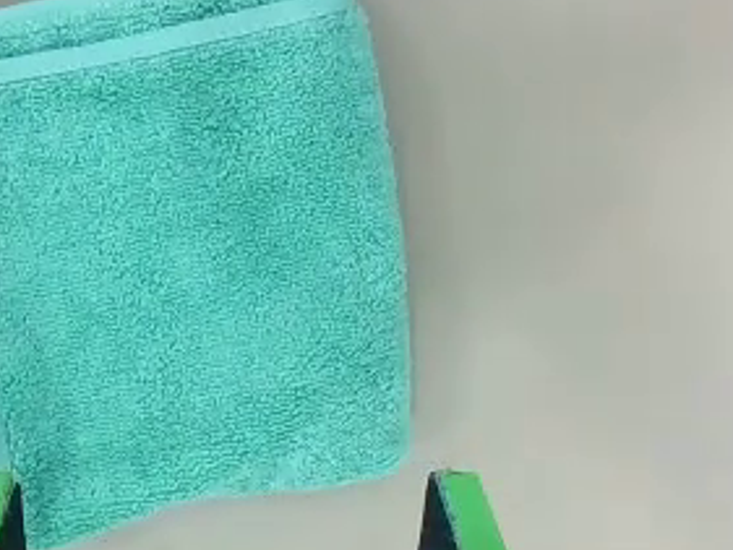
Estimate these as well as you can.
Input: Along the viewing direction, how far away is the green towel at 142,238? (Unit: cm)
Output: 28.9 centimeters.
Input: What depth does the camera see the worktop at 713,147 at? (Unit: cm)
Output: 32.0 centimeters.
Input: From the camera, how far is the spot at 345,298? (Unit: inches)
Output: 11.9 inches.
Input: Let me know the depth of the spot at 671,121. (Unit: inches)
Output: 12.4 inches.
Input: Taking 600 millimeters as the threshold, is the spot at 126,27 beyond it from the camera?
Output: No.
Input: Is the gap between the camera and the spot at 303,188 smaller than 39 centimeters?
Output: Yes.
